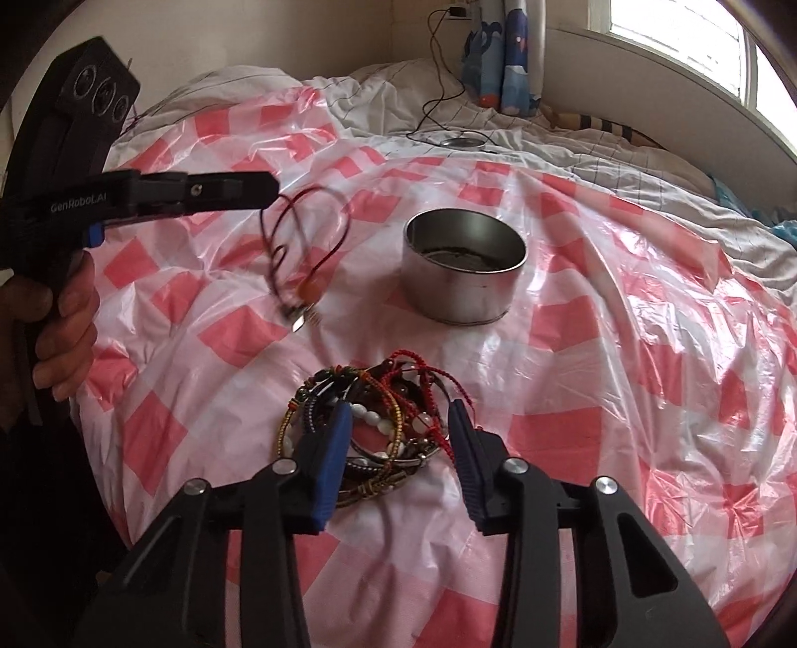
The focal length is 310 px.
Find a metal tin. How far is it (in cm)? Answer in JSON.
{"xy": [463, 259], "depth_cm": 27.6}
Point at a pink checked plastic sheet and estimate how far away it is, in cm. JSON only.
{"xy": [637, 361], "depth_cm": 18.0}
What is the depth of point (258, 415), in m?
0.166
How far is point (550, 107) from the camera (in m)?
0.726
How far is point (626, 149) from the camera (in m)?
0.559
